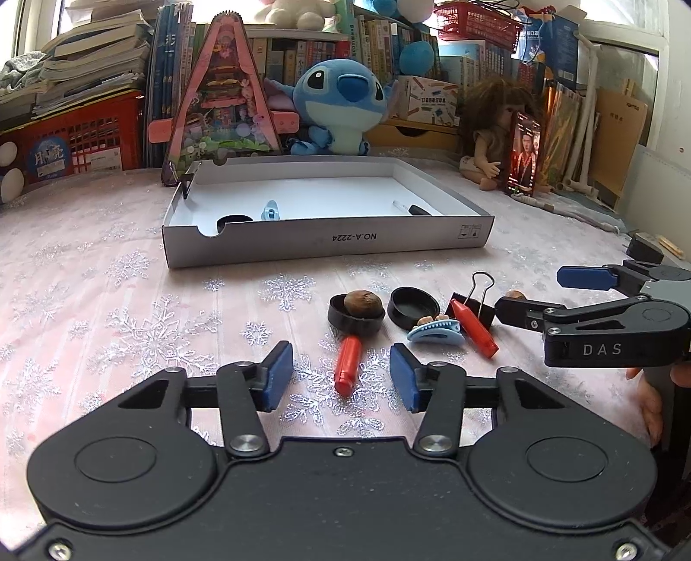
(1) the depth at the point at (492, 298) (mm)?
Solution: It's roughly 239 millimeters from the lens.
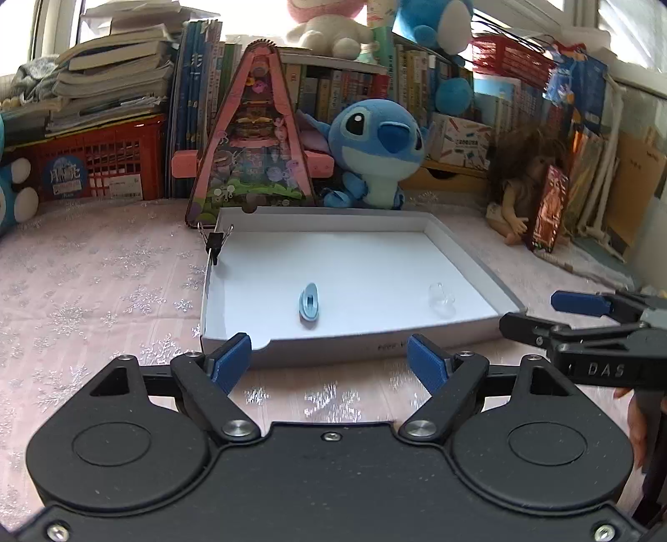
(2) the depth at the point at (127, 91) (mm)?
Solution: It's roughly 324 millimeters from the lens.
